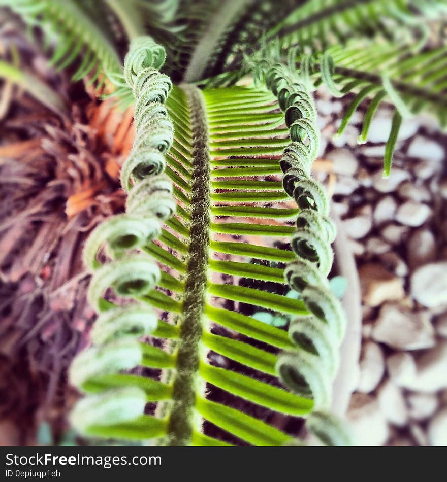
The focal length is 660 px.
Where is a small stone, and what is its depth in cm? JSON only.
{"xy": [403, 329], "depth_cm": 44.1}
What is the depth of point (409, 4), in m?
0.281
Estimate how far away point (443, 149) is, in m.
0.489
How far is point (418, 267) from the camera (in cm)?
46.0
